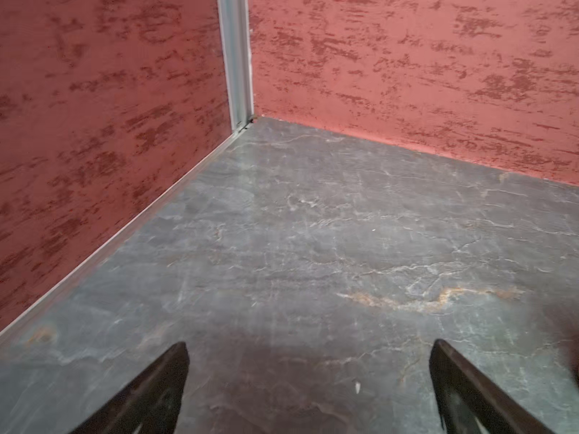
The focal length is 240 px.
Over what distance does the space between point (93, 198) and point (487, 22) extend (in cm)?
52.9

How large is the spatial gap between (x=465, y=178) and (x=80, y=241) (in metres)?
0.50

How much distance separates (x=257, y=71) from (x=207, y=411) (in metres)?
0.48

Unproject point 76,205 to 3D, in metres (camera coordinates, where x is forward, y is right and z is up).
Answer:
(0.268, -0.216, 0.011)

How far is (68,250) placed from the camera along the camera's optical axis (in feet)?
0.89

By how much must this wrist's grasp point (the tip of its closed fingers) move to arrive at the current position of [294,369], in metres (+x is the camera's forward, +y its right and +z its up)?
(0.079, -0.002, -0.050)

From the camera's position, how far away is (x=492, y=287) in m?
0.22

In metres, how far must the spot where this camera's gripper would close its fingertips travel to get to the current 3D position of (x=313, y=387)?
0.09

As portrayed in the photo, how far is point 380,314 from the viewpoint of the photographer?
0.20 m

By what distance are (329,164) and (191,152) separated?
0.23 m

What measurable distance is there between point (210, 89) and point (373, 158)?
0.961ft

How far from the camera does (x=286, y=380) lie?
6.64 inches

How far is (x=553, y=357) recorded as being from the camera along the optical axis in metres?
0.18

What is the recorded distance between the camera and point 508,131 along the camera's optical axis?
14.48 inches

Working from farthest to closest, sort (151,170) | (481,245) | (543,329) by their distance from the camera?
(151,170) → (481,245) → (543,329)

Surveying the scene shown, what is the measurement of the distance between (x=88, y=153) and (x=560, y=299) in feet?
1.60

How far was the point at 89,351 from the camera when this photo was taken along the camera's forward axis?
0.594 ft

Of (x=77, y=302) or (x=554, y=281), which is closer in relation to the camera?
(x=77, y=302)

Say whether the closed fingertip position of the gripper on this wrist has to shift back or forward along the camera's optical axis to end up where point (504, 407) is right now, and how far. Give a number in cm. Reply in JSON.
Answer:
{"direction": "back", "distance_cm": 3.5}

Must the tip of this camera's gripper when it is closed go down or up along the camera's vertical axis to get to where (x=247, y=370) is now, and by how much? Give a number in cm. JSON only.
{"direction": "down", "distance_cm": 4.9}

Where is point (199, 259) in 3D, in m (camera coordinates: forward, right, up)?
(0.238, -0.083, -0.037)

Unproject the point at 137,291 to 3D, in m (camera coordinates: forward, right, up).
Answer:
(0.213, -0.124, -0.057)

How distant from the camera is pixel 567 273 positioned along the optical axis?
235 millimetres

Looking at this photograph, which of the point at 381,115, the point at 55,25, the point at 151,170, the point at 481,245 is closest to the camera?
the point at 55,25

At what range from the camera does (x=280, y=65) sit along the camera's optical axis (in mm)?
440

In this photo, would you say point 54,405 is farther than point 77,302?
No

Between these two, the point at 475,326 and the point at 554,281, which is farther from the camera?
the point at 554,281
